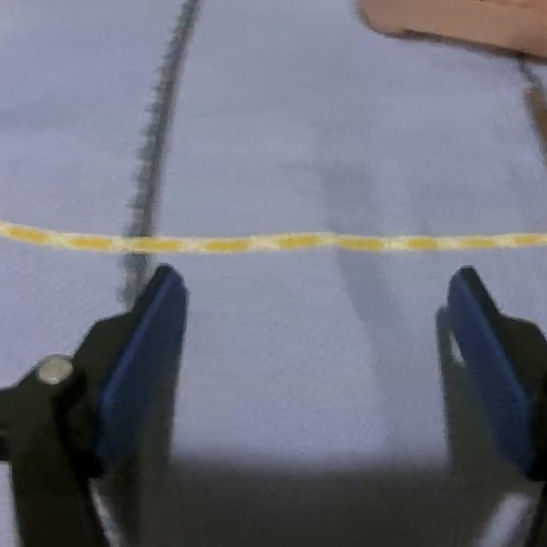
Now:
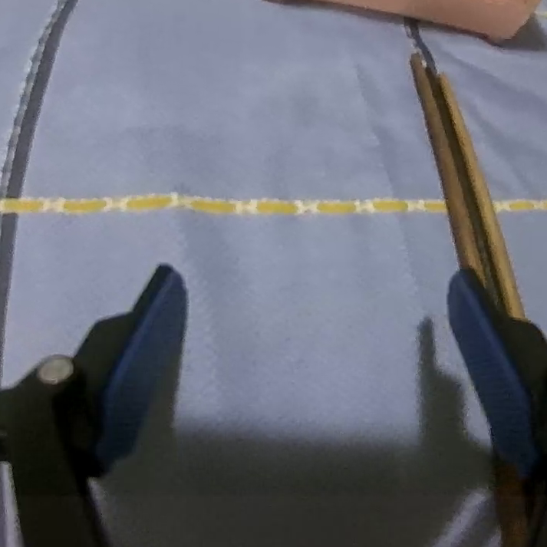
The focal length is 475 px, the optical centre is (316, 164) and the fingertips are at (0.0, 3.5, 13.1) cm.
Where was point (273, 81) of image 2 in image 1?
[402, 116]
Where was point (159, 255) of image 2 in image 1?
[309, 296]
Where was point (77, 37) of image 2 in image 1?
[199, 69]
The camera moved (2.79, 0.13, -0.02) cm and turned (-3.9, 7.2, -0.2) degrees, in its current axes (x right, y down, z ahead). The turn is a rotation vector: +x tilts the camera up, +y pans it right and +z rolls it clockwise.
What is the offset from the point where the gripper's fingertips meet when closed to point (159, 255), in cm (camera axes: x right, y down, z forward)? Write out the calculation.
Same point in image 1: (309, 296)
Lens distortion: too large to triangulate
Depth by eye ≈ 13.1 cm
Right of the camera ≈ -4.6 cm
Down from the camera ≈ 2.6 cm
From the fingertips = (right, down, depth) - fingertips = (-4.6, 2.6, 13.1) - (0.0, 3.5, 13.1) = (-4.6, -0.9, 0.0) cm
Would closing now pinch that exact spot? maybe
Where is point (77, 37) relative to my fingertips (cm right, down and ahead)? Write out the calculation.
Same point in image 1: (199, 69)
Lens distortion: too large to triangulate
Depth by eye ≈ 16.5 cm
Right of the camera ≈ -9.4 cm
Down from the camera ≈ -5.0 cm
From the fingertips = (right, down, depth) - fingertips = (-9.4, -5.0, 16.5) - (0.0, 3.5, 13.1) = (-9.4, -8.5, 3.4) cm
Would closing now pinch that exact spot? no
